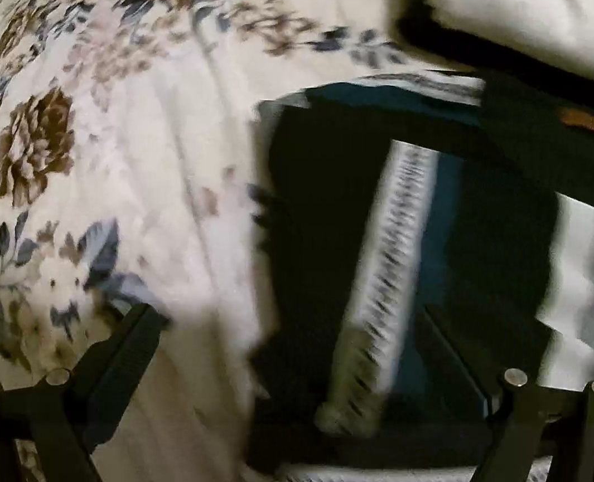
[request] What's nearer the camera in this picture, the point at (56,100) or the point at (248,226)?
[reply] The point at (248,226).
[request] What's the depth to the plush floral blanket at pixel (126,165)?
[reply] 22.4cm.
[request] Distance from the point at (56,100) to the plush floral blanket at pixel (126,165)?
[reply] 14.6cm.
[request] So how far away from us is the point at (539,39) in this picture?
[reply] 17.7cm.
[request] is the point at (292,17) behind the point at (337,314) depth-wise
Answer yes or no.
[reply] Yes.
